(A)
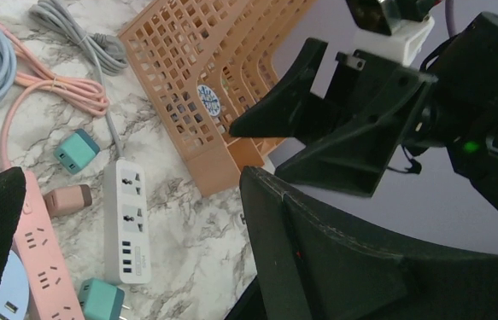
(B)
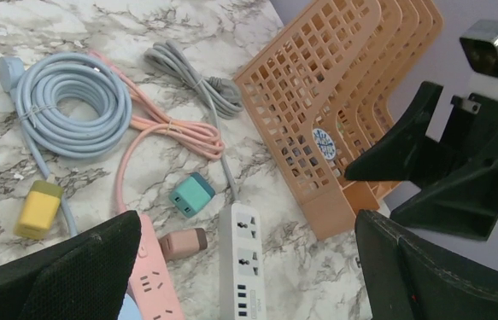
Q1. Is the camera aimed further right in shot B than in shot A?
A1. No.

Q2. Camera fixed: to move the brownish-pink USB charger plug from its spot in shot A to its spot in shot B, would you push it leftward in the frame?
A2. No.

